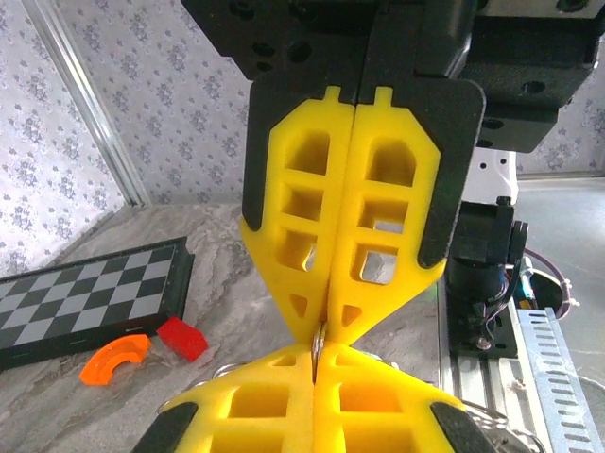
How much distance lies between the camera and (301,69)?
8.6cm

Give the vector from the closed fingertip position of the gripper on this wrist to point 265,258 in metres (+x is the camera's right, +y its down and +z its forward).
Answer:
(-0.012, -0.027, 0.000)

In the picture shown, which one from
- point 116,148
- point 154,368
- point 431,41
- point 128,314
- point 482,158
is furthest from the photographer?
point 116,148

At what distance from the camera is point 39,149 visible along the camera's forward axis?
732 mm

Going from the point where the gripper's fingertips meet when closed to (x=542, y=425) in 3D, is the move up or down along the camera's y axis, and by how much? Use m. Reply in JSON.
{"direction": "down", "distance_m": 0.146}

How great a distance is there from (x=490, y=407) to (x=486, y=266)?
0.471ft

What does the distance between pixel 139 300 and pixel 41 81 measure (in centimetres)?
54.2

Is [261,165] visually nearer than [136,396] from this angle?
Yes

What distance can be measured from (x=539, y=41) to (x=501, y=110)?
0.022 meters

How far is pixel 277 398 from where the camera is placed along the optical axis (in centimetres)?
7.1

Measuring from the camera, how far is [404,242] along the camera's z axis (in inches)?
3.25

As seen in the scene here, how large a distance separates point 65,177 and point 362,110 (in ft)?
2.906

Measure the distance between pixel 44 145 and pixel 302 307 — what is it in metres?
0.857

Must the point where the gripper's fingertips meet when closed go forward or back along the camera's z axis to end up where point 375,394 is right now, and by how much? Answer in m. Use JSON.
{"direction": "back", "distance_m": 0.022}

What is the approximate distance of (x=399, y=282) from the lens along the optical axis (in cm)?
8.5

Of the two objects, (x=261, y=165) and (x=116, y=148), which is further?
(x=116, y=148)

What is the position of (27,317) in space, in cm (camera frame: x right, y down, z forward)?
(-40.8, 13.2, 53.5)

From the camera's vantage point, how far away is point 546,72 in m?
0.091

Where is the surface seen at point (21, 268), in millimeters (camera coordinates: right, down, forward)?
(-541, 78, 694)

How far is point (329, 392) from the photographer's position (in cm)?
6.7

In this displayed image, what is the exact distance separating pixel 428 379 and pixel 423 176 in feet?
1.221

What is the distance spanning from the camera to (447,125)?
76mm

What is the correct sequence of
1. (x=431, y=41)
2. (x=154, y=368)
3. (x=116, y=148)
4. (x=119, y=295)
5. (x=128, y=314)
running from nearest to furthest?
(x=431, y=41) → (x=154, y=368) → (x=128, y=314) → (x=119, y=295) → (x=116, y=148)

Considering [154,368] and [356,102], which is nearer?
[356,102]

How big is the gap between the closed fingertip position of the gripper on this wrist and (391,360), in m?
0.358

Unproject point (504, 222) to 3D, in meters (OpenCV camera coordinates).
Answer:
(0.196, -0.005, 0.366)

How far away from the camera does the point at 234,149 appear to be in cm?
81.8
